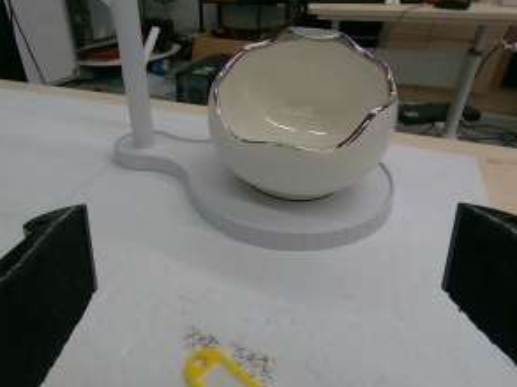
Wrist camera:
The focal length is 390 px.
Judging by the image, how wide do you think the white eggshell bowl at (304, 92) is?
Just about 4.9 inches.

Along the viewing direction, how far away is the white eggshell bowl at (304, 92)?
It's about 12.7 inches away.

